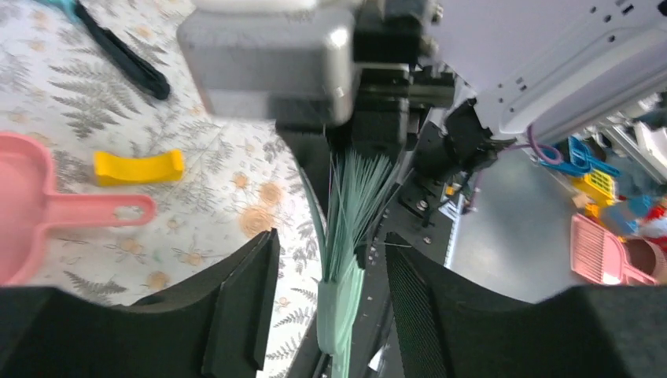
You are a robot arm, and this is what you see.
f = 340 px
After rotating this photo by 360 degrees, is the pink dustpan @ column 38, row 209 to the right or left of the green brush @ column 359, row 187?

Left

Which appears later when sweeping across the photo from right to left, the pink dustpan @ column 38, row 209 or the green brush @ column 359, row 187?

The pink dustpan

